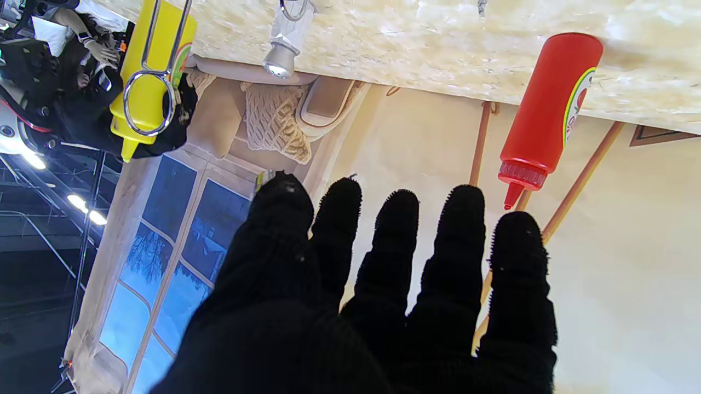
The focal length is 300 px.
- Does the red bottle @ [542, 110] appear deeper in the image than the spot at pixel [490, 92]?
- no
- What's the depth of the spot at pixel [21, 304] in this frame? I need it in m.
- 2.159 m
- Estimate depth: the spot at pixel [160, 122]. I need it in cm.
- 29.5 cm
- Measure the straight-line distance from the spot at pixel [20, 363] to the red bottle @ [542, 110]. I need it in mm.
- 3025 mm
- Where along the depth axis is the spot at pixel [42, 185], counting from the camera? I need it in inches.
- 121.0 in
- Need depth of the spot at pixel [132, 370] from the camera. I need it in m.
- 0.732 m
